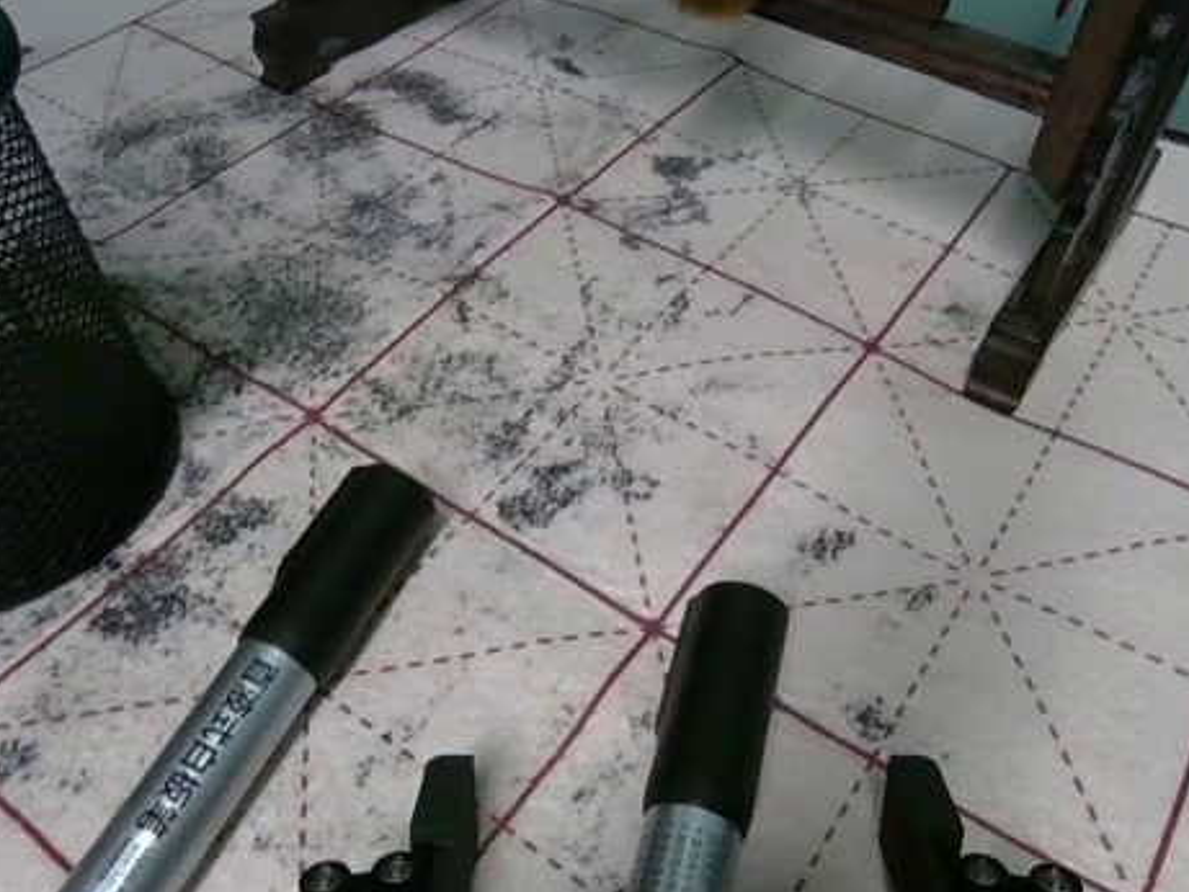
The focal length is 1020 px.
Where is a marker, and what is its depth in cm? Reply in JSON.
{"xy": [362, 542], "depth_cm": 20.0}
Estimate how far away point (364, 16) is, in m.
0.34
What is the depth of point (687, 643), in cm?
18.9
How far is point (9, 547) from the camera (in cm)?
19.8
